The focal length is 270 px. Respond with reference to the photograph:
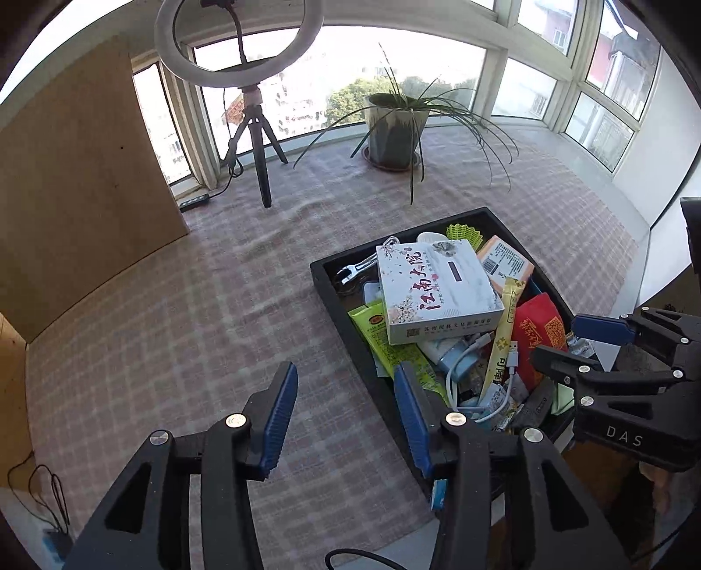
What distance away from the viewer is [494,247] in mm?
353

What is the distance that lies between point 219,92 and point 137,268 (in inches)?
14.87

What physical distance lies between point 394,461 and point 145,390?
1.121ft

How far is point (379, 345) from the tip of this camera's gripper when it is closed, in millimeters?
149

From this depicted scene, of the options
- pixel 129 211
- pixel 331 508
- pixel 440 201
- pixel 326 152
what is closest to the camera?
pixel 331 508

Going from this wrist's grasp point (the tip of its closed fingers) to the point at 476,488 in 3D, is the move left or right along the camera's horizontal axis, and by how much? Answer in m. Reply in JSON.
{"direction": "right", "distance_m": 0.033}

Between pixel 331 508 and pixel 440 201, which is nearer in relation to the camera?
pixel 331 508

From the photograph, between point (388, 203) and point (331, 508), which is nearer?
point (331, 508)

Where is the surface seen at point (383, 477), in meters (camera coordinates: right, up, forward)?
(0.042, -0.202, 0.251)

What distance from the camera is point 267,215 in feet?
1.47

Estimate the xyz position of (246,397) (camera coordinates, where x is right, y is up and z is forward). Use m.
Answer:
(-0.120, -0.121, 0.293)

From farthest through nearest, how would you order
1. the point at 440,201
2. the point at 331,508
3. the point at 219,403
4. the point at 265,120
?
the point at 440,201 → the point at 265,120 → the point at 219,403 → the point at 331,508

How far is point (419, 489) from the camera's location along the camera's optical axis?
0.790ft

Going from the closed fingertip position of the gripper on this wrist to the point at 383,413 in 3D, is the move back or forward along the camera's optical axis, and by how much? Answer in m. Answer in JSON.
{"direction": "forward", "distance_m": 0.131}

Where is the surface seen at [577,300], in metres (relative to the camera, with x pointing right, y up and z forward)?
(0.443, -0.006, 0.373)

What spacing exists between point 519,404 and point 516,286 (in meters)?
0.14

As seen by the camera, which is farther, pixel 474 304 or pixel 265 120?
pixel 265 120

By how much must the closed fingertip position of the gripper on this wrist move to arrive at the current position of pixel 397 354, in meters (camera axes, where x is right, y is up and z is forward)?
(0.053, -0.024, 0.140)

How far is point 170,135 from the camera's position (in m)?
0.39

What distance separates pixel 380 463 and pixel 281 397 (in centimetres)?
23.6

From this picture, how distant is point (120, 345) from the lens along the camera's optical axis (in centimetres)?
31.2

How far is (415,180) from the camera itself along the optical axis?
1.677 ft

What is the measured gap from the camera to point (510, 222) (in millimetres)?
463

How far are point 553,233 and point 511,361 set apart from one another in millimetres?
425

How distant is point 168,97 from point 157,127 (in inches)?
3.05

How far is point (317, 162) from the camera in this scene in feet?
1.76

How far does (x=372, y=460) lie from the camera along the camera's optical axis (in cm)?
26.1
